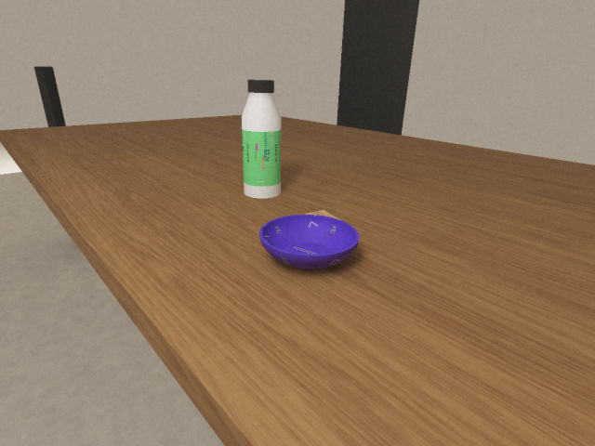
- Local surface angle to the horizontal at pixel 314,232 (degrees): 43
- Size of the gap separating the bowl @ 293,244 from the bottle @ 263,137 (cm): 12
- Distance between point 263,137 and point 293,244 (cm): 15
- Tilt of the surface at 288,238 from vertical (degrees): 52
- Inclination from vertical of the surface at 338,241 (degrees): 48
